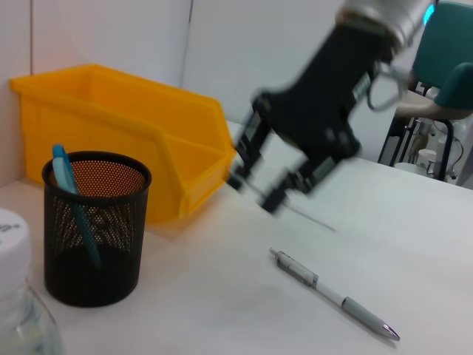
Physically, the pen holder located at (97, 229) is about 12.7 centimetres in length.
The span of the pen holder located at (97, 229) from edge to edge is 7.6 centimetres.
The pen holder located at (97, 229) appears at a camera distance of 33.8 centimetres.
